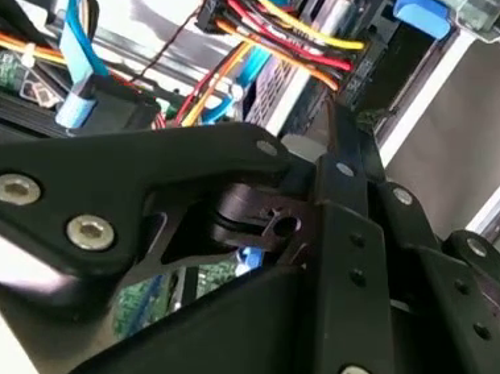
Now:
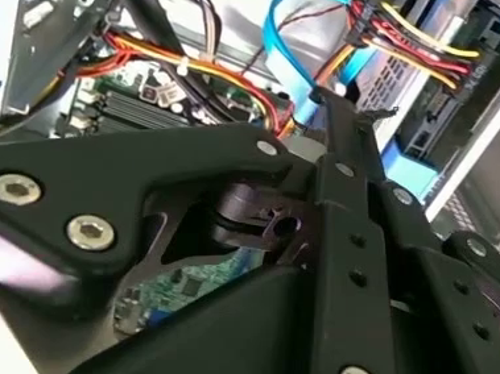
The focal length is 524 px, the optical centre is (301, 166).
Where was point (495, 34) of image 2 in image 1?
[387, 22]
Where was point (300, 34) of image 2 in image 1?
hidden
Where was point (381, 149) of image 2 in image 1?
hidden
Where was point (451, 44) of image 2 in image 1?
[335, 34]
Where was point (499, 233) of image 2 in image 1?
hidden
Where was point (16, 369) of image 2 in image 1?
on the gripper
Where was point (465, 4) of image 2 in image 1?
out of view
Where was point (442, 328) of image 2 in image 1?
on the gripper
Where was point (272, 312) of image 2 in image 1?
on the gripper
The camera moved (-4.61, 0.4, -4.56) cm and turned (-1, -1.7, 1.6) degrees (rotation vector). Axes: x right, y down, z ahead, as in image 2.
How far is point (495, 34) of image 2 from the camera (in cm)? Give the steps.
In image 1: (387, 22)
Lens distortion: small
Corrected for the turn = (387, 22) rotated by (1, 1.7, -1.6) degrees = (399, 9)
Disparity in x = 399 − 495 = -96 px
Pixels from centre = 399 − 301 = 98 px
Depth = (focal length × move right − pixels from centre × move ahead) ÷ disparity = (524 × (-4.61) − 98 × (-4.56)) ÷ (-96) = (-2415.64 − (-446.88)) ÷ (-96) = -1968.76 ÷ (-96) = 20.5 cm
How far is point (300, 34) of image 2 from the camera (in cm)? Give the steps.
In image 1: hidden, so can't triangulate
Depth by eye ≈ 35.4 cm
